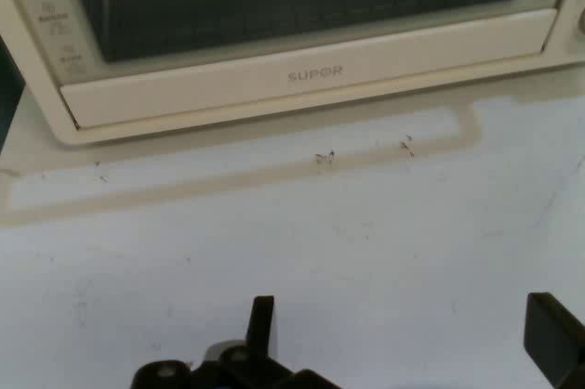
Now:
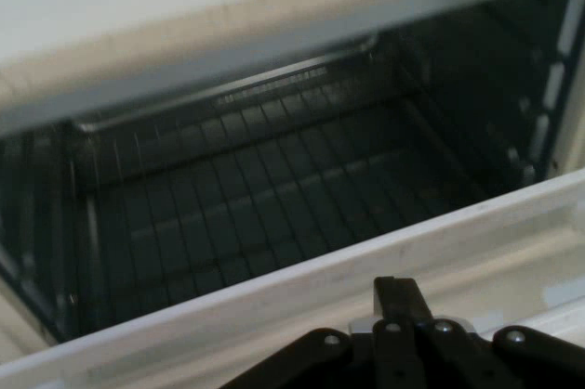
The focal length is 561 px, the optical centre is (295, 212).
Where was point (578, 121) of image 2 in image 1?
out of view
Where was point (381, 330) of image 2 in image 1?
on the gripper
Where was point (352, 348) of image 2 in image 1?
on the gripper
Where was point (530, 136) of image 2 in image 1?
out of view
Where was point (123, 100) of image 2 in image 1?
out of view
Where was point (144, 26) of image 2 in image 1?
out of view
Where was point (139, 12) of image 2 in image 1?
out of view
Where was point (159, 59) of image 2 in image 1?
out of view
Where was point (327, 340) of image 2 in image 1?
on the gripper
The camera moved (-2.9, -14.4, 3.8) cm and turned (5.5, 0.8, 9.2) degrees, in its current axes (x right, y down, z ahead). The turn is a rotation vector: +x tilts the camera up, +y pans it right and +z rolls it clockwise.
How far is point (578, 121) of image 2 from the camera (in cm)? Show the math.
In image 1: out of view, so can't triangulate
Depth ≈ 36.6 cm
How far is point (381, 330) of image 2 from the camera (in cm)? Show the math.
In image 1: it moves with the camera, so can't triangulate
Depth ≈ 13.7 cm
